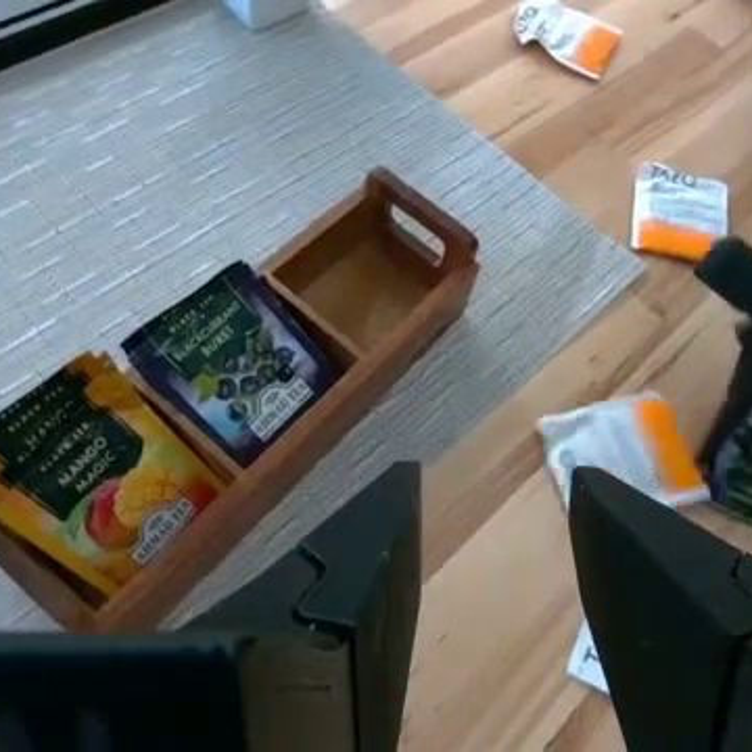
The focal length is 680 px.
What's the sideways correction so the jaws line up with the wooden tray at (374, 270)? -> 5 cm to the left
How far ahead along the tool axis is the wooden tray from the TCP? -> about 29 cm
